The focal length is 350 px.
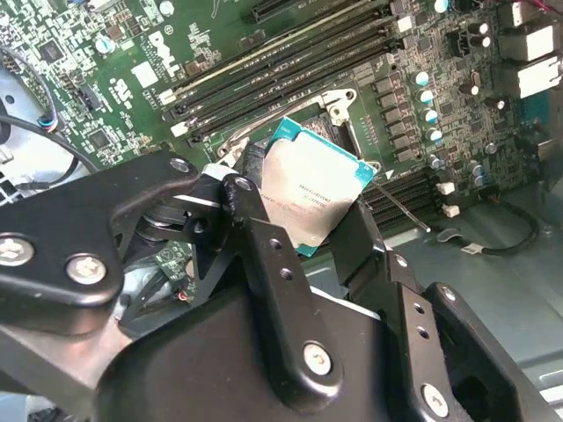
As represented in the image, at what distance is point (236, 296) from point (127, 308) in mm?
295

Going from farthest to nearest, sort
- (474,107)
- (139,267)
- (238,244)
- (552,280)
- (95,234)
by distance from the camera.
(139,267) → (474,107) → (552,280) → (238,244) → (95,234)

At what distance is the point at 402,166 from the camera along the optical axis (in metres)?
0.260

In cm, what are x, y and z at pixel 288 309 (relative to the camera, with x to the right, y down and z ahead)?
(0.2, 2.0, 6.9)

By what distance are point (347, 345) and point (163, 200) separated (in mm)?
62

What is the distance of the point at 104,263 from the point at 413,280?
3.65 inches

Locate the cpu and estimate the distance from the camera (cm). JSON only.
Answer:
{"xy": [310, 196], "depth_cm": 14.6}

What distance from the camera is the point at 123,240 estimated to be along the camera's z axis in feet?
0.277

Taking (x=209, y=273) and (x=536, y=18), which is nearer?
(x=209, y=273)

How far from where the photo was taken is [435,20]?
0.707ft

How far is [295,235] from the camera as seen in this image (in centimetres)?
15.5

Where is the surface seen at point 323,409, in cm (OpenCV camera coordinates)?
(0.8, 3.5, 6.0)

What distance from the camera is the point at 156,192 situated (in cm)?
8.9

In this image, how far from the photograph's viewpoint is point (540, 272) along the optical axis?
0.204m

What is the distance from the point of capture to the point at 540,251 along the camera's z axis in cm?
21.5

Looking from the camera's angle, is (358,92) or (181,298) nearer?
(358,92)

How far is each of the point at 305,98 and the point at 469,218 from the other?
0.515 feet

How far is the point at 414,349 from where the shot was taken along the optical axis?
0.253 ft
